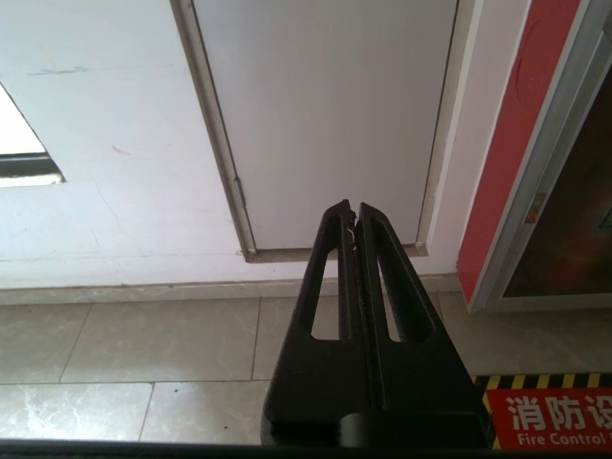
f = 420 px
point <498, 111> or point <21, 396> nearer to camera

point <498, 111>

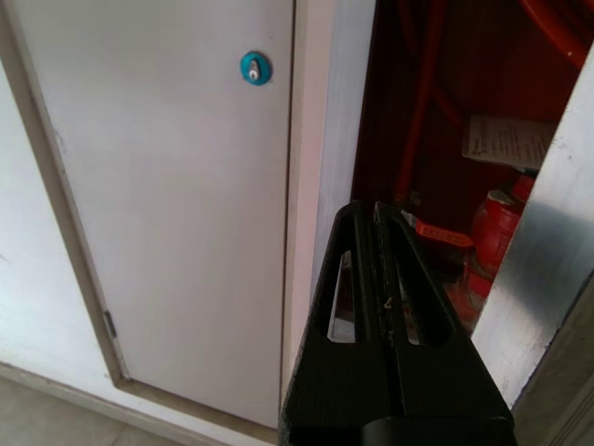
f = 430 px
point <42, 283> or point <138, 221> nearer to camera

point <138, 221>

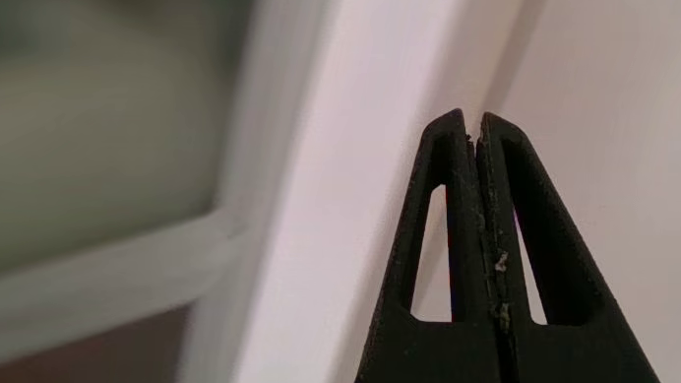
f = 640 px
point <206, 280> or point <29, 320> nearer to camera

point <29, 320>

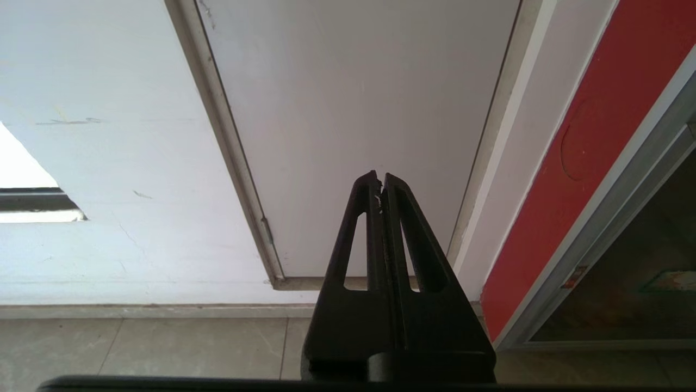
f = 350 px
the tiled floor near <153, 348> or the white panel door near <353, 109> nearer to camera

white panel door

